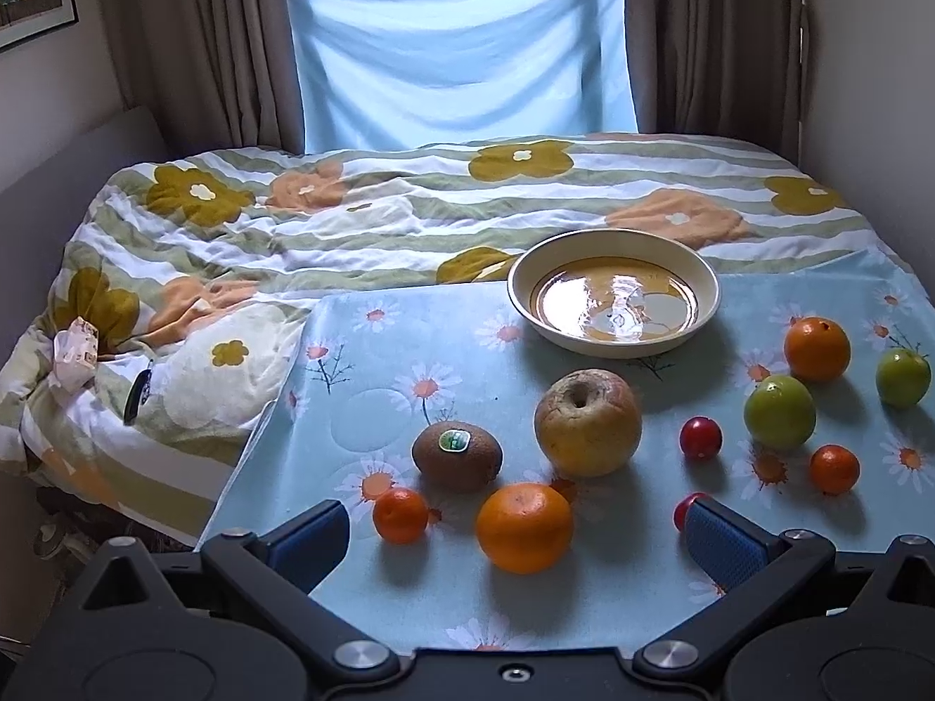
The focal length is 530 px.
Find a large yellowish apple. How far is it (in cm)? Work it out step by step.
Position in the image: (588, 416)
Endpoints: (569, 373), (607, 473)
Span in pixels = sqrt((607 - 569)^2 + (473 - 373)^2) = 107 px
Physical span: about 7.2 cm
Depth = focal length * physical span / span in pixels = 530 * 7.2 / 107 = 35.7 cm
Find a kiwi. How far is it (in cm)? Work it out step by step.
Position in the image: (455, 454)
Endpoints: (416, 438), (498, 473)
Span in pixels = sqrt((498 - 416)^2 + (473 - 438)^2) = 89 px
Physical span: about 6.2 cm
Depth = focal length * physical span / span in pixels = 530 * 6.2 / 89 = 36.9 cm
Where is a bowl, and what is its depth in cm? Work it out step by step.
Position in the image: (600, 292)
Endpoints: (509, 293), (720, 293)
Span in pixels = 720 - 509 = 211 px
Physical span: about 19.8 cm
Depth = focal length * physical span / span in pixels = 530 * 19.8 / 211 = 49.7 cm
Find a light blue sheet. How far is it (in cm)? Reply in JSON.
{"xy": [518, 45], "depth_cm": 144.8}
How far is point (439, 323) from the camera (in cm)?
50.9
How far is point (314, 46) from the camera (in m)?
1.398
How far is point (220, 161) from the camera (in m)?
1.316
